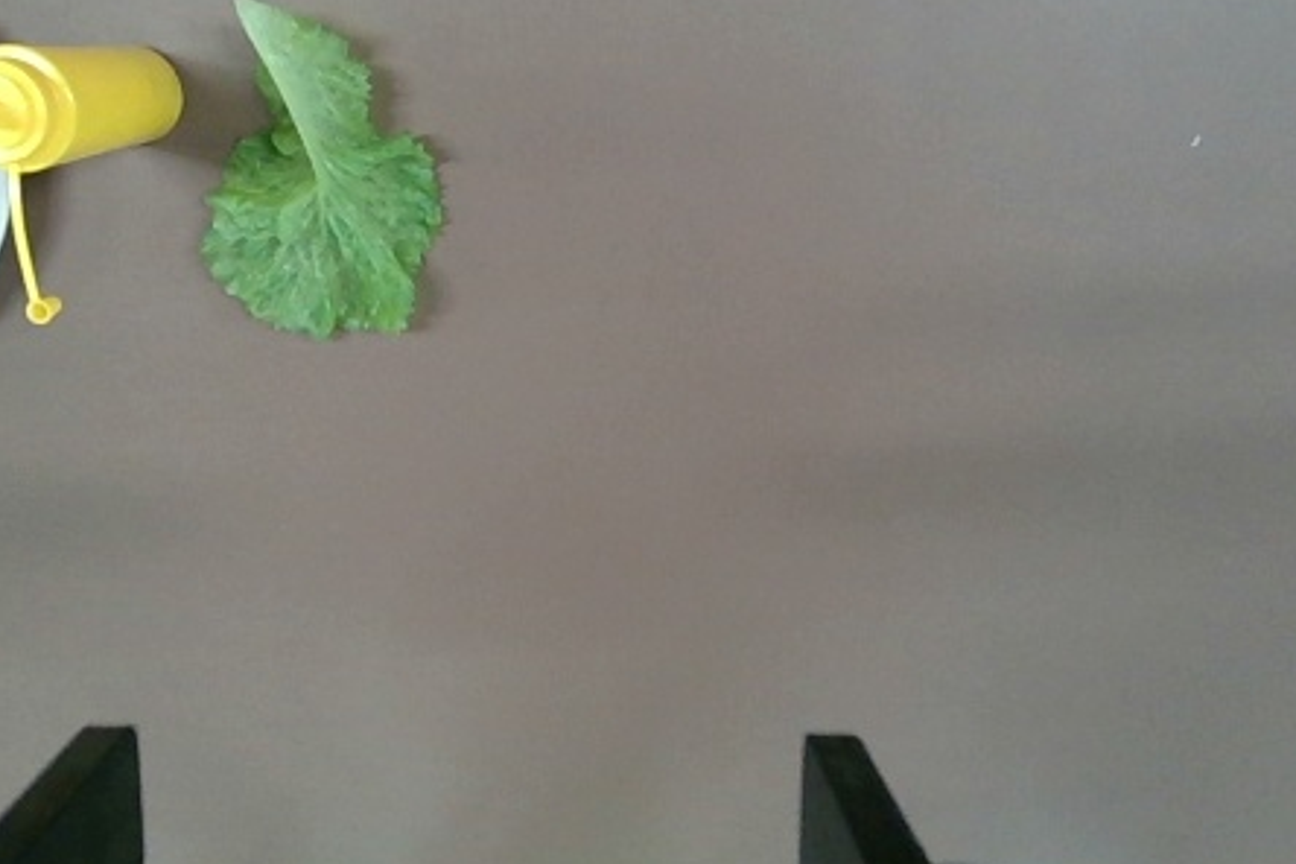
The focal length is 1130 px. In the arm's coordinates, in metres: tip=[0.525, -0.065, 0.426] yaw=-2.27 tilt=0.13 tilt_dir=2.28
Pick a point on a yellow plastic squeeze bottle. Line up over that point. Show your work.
Yellow plastic squeeze bottle: pixel (27, 109)
Spot straight below the gripper: (543, 266)
Gap right in the image ≈ -0.184 m
Gap up in the image ≈ 0.087 m
Image right, in the arm's axes = (cos(yaw), sin(yaw)) = (cos(-2.27), sin(-2.27)) = (-0.644, -0.765)
Image up, in the arm's axes = (-sin(yaw), cos(yaw)) = (0.765, -0.644)
Move = gap right * image right + gap up * image up = -0.184 * (-0.644, -0.765) + 0.087 * (0.765, -0.644) = (0.185, 0.085) m
New position = tip + move = (0.525, -0.065) + (0.185, 0.085) = (0.710, 0.020) m
Distance to move = sqrt(0.185^2 + 0.085^2) = 0.204 m
Lined up already (within 0.02 m)? 0.204 >= 0.02, so no
